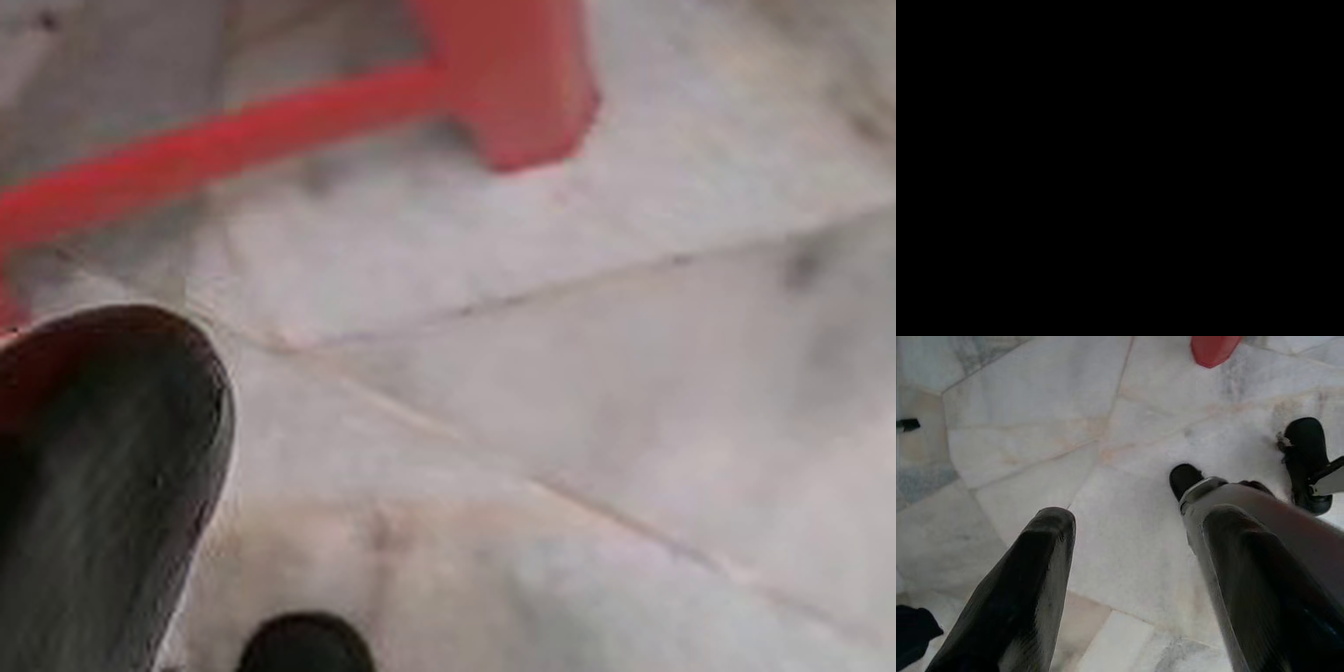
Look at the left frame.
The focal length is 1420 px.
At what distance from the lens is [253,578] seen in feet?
2.123

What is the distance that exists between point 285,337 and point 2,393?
1.909 ft

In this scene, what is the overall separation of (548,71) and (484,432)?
6.98 inches

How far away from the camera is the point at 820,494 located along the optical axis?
641mm

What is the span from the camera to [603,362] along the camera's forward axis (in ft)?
2.142

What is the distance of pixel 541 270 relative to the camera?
0.659 metres

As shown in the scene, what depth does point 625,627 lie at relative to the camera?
637 mm

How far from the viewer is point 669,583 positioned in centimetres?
63.8

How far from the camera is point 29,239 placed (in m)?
0.561

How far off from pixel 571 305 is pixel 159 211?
0.198 meters

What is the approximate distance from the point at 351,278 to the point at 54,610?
59.3cm

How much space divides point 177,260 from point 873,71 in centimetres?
33.8

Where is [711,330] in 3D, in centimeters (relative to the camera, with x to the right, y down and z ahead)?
(12.1, -0.2, 65.3)

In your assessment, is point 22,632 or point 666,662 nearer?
point 22,632

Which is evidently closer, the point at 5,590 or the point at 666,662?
the point at 5,590

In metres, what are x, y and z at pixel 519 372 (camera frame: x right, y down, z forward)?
(0.033, 0.017, 0.654)

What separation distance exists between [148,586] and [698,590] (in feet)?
1.871

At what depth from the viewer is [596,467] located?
0.647 m

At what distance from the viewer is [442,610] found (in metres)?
0.641

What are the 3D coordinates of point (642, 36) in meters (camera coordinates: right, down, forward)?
(0.092, -0.140, 0.673)
